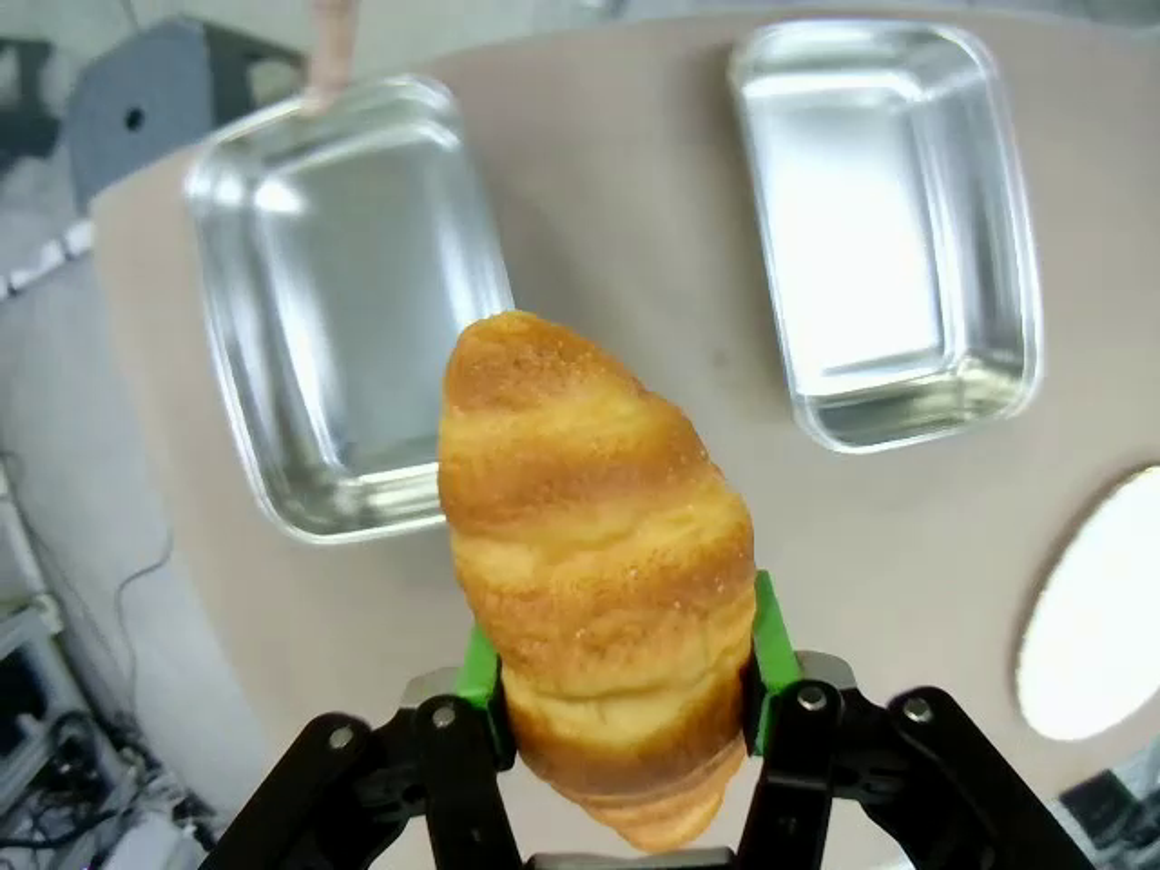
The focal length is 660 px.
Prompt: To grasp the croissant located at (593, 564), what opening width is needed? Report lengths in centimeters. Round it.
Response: 5

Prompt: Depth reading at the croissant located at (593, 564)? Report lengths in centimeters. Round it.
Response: 11

